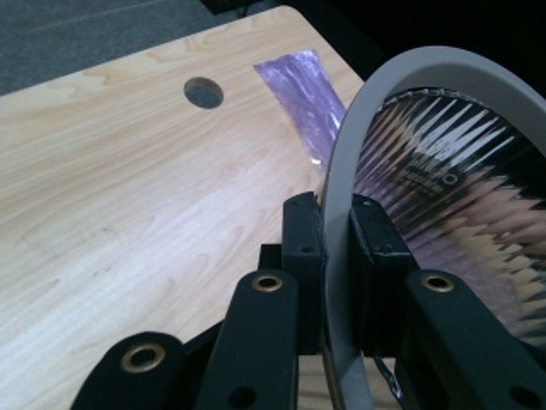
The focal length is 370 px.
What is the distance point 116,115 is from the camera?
414mm

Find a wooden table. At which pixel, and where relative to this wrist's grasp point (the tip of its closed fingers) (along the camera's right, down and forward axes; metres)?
[89,222], offset (-0.189, 0.010, 0.245)

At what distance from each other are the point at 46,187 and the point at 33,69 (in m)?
0.987

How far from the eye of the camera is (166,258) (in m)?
0.366

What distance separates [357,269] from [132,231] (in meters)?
0.323

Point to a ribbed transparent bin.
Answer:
(482, 231)

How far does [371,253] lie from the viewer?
0.249 ft

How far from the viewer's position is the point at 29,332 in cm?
30.6

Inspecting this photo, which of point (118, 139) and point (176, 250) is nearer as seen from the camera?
point (176, 250)

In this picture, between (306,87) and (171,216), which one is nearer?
(171,216)

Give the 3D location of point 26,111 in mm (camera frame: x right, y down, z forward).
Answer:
(-246, -93, 382)

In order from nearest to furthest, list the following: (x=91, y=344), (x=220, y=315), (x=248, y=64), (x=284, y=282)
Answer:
(x=284, y=282) → (x=91, y=344) → (x=220, y=315) → (x=248, y=64)

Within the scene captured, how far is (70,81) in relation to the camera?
41.3 cm

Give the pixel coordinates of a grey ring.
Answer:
(533, 111)

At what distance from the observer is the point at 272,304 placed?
0.066m

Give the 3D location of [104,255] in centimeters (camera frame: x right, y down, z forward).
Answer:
(-15.4, 4.6, 34.9)

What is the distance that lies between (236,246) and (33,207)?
190 mm

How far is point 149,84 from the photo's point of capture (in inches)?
17.53

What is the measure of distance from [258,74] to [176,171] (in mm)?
197

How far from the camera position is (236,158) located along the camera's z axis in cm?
44.3
